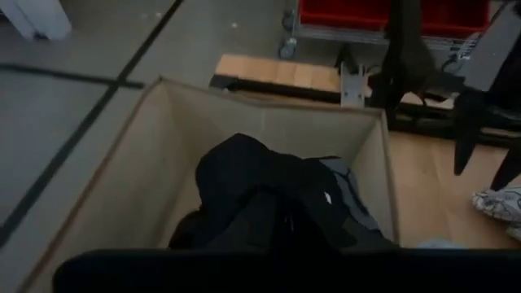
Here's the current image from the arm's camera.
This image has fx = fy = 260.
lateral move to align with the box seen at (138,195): 15.2 cm left.
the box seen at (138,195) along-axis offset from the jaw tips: 16.6 cm.
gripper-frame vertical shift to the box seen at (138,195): 9.7 cm down.
